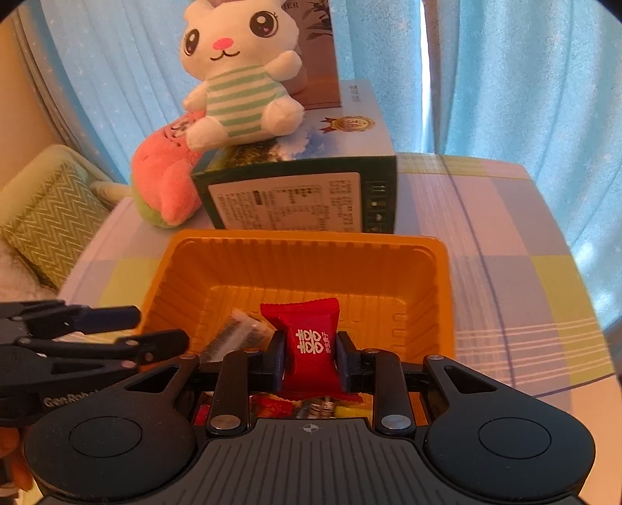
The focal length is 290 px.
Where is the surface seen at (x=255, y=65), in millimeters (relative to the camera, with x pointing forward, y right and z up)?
(211, -51, 183)

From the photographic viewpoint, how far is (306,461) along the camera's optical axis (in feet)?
0.15

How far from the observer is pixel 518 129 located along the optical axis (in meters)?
0.40

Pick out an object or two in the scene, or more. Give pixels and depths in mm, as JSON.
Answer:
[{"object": "red wrapped candy", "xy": [309, 346], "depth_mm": 127}, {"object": "orange tray", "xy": [439, 295], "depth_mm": 207}]

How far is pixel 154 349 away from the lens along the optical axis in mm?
148

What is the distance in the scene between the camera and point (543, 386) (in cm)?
20.1

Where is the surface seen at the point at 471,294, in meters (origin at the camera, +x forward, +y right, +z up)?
(0.279, 0.172, -0.027)

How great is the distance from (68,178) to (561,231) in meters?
1.37

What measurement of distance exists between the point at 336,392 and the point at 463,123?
1.821ft

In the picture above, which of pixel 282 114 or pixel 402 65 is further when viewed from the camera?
pixel 402 65

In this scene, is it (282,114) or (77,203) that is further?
(77,203)

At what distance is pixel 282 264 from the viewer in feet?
0.92

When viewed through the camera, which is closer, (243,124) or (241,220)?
(243,124)

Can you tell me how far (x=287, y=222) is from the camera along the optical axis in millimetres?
304

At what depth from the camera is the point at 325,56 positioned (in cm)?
26.7

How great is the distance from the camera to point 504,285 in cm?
27.7

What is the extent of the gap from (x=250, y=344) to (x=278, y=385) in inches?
6.63

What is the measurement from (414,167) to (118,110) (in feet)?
3.22
